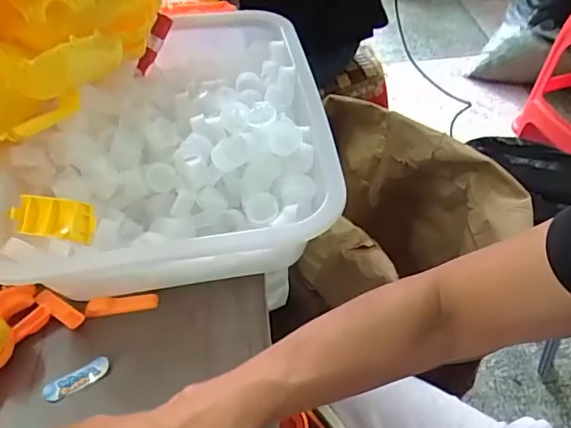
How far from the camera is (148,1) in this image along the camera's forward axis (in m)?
0.522

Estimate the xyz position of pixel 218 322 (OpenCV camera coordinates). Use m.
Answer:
(-0.059, 0.096, 0.457)

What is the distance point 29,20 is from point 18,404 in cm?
32.3

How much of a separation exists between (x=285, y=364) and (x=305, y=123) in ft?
0.832

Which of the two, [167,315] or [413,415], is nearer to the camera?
[167,315]

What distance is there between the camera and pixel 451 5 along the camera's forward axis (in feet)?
7.214

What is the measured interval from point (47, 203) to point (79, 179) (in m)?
0.052

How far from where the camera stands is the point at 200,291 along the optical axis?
46.5 cm

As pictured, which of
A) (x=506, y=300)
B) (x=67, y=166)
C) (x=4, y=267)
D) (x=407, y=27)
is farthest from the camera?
(x=407, y=27)

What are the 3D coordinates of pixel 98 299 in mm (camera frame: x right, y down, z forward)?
(-162, 75, 455)

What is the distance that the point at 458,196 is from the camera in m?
0.763

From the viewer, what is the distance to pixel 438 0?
2.251 metres

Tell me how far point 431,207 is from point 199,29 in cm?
42.7

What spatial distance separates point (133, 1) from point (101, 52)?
0.219ft

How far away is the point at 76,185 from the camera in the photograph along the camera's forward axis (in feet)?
1.556

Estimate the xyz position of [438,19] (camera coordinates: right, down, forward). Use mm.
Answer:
(632, -799, 2091)

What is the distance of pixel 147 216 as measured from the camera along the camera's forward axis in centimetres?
47.4

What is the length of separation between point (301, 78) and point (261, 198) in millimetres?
141

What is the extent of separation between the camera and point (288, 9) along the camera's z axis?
3.309 ft

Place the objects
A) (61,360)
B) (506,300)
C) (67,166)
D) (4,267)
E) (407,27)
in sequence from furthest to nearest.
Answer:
(407,27) → (67,166) → (61,360) → (4,267) → (506,300)

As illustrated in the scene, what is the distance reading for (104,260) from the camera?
39.0 centimetres

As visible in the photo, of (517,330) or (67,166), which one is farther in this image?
(67,166)

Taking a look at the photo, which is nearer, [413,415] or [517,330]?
[517,330]
